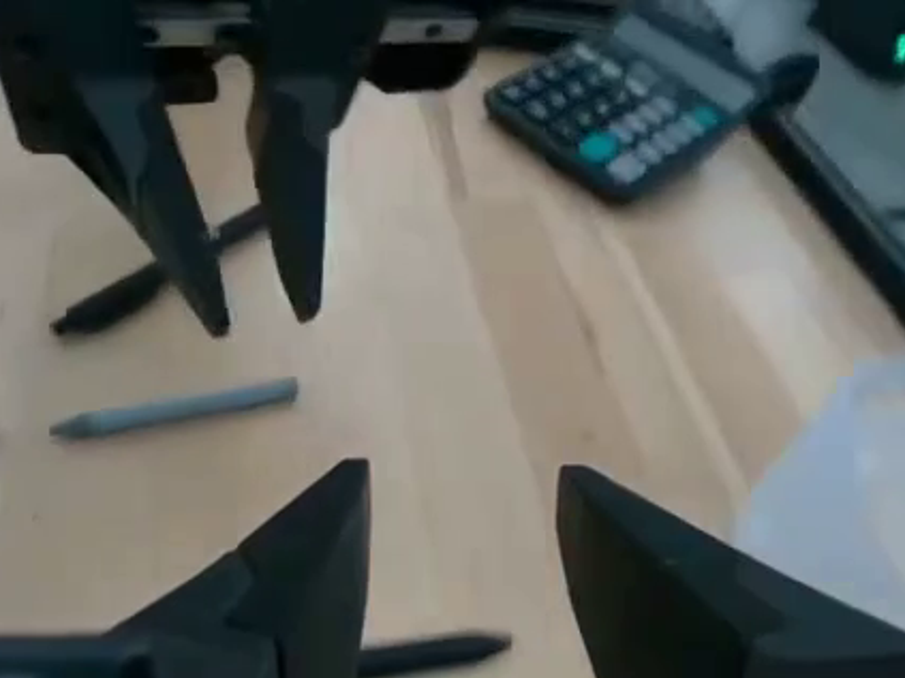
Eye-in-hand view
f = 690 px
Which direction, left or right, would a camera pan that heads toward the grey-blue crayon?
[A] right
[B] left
[B] left

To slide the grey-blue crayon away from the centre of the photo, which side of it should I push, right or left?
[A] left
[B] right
[B] right

